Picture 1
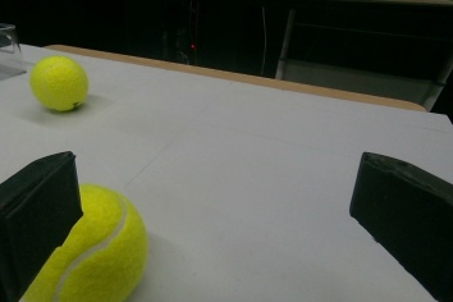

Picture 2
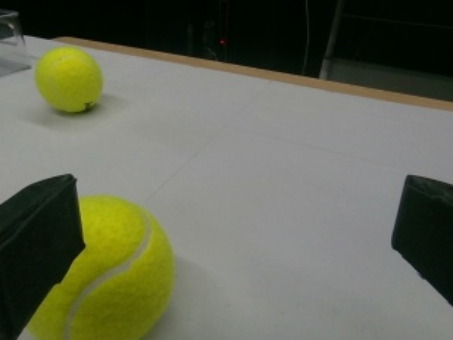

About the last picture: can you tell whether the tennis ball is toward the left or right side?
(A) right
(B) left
B

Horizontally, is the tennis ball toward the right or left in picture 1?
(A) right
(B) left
B

